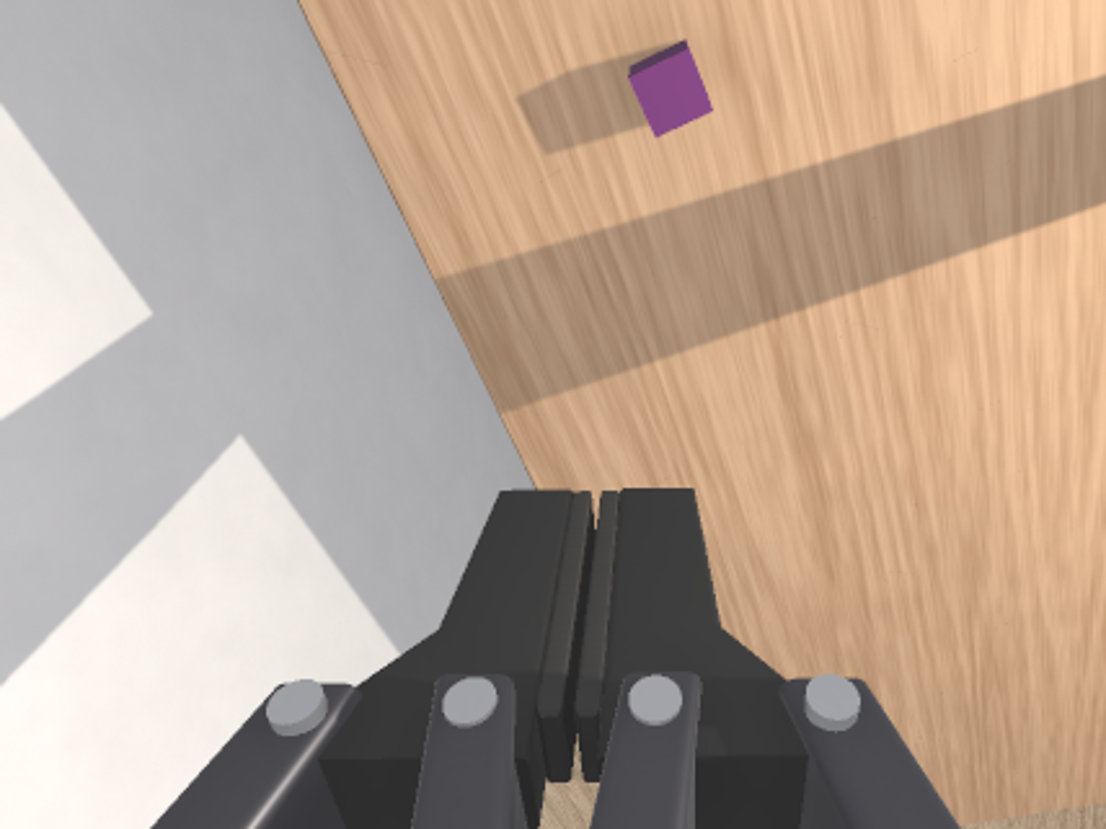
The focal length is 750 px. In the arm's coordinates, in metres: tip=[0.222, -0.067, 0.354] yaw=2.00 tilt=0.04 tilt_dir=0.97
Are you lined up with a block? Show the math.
Block: pixel (670, 89)
Going straight down, the gripper lands at: (635, 86)
Error right in the picture: about 0.016 m
Error up in the picture: about -0.002 m
Picture right, in the arm's axes = (cos(yaw), sin(yaw)) = (cos(2.00), sin(2.00)) = (-0.416, 0.909)
Picture up, in the arm's axes = (-sin(yaw), cos(yaw)) = (-0.909, -0.416)
Move = error right * picture right + error up * picture up = 0.016 * (-0.416, 0.909) + (-0.002) * (-0.909, -0.416) = (-0.005, 0.015) m
Goal = tip + move = (0.222, -0.067) + (-0.005, 0.015) = (0.217, -0.052) m
Distance to move = sqrt((-0.005)^2 + 0.015^2) = 0.016 m
Lined up (within 0.02 m)? 0.016 < 0.02, so yes
